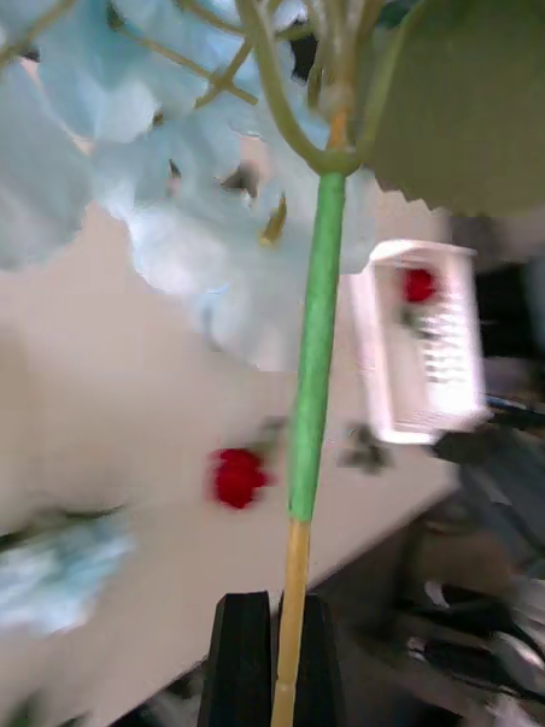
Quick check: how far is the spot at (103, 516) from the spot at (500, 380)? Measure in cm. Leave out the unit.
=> 325.4
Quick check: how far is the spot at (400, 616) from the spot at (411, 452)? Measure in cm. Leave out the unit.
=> 171.1
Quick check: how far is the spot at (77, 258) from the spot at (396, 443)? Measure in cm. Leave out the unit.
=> 70.0
